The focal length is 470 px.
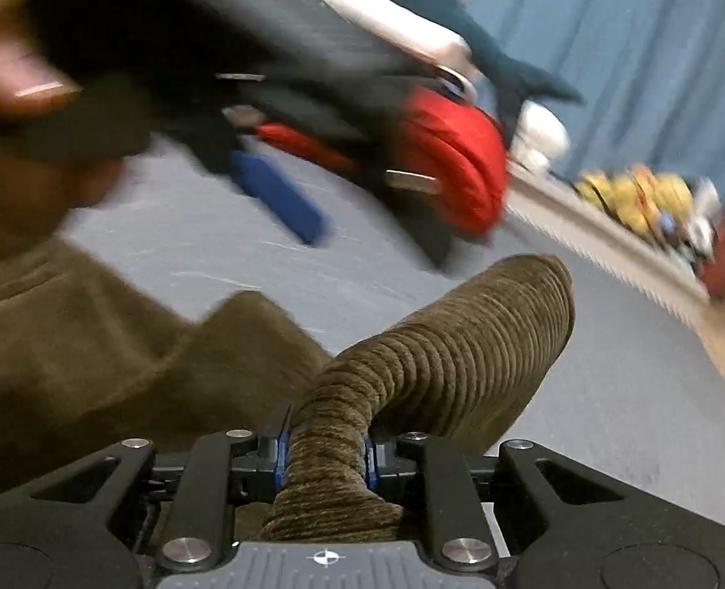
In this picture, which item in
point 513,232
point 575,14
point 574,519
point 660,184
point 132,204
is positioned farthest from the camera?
point 575,14

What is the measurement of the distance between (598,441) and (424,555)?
58.2 centimetres

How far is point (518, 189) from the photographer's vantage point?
150.4 centimetres

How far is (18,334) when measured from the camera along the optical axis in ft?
0.951

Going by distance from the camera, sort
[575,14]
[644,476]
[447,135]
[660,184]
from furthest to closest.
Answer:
[575,14] → [660,184] → [447,135] → [644,476]

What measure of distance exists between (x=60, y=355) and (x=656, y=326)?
1.303m

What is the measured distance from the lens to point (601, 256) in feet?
4.777

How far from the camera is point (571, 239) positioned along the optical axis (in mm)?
1477

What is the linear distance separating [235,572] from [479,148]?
1.015 m

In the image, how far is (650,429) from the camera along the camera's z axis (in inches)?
24.44

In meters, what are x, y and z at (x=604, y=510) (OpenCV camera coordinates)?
(0.041, 0.035, 0.066)

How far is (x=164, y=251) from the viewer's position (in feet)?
1.783

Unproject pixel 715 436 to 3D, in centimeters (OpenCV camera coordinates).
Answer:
(67.9, 26.1, 69.6)

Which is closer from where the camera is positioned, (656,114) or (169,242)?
(169,242)

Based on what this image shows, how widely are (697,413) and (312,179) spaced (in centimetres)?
93.8

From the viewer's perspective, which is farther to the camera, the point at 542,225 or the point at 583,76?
the point at 583,76

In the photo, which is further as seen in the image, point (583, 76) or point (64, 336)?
point (583, 76)

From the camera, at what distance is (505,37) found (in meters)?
1.900

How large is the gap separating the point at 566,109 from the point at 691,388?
4.972ft

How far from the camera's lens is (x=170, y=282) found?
0.491 metres

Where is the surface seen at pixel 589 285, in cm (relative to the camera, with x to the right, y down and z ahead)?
(59.8, -2.5, 115.4)

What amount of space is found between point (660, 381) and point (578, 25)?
1737 millimetres

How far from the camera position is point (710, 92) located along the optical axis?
1658mm
